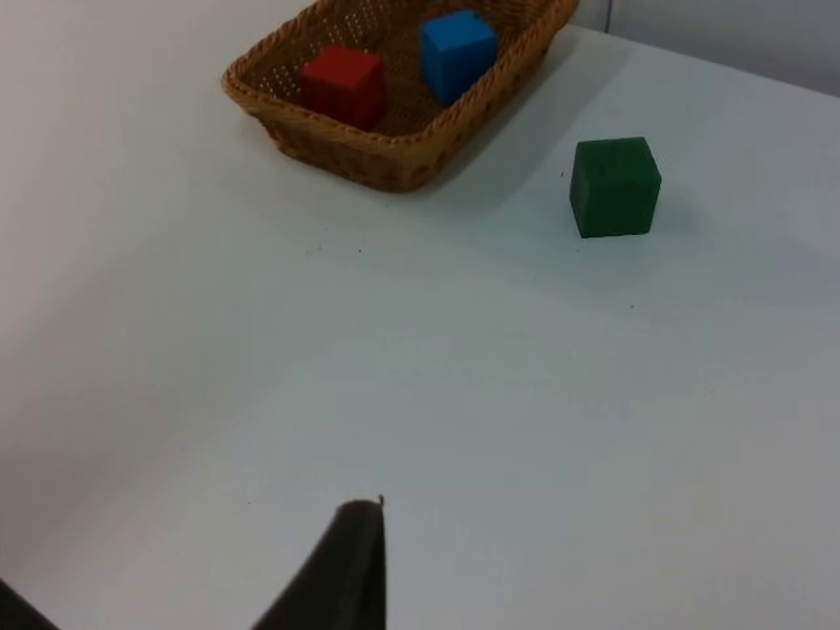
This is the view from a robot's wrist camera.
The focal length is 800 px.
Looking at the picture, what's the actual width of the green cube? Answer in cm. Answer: About 6.6 centimetres.
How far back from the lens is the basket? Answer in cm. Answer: About 57.8 centimetres.
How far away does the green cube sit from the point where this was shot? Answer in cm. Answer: About 54.3 centimetres.
